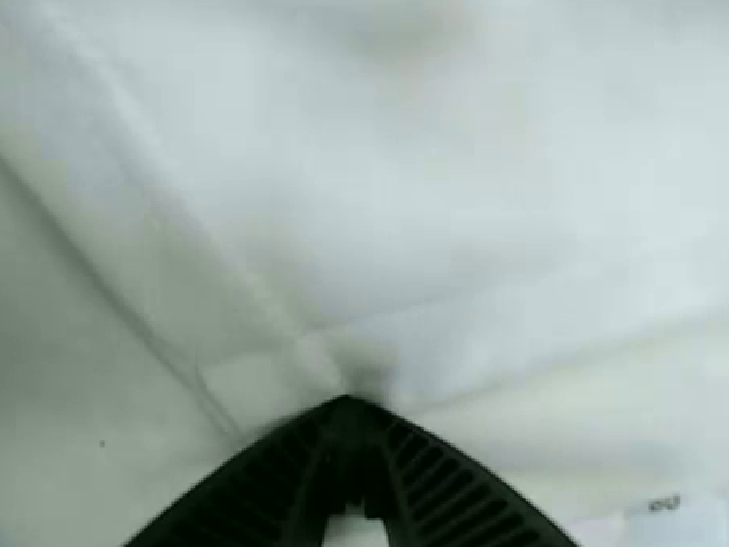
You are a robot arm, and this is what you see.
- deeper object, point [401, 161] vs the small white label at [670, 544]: The small white label at [670, 544]
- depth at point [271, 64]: 10.0 centimeters
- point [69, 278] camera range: 10.7 centimeters
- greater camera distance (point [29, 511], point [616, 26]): Point [29, 511]
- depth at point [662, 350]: 11.6 centimeters
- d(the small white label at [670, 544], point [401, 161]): 8.6 centimeters
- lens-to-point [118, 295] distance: 10.8 centimeters
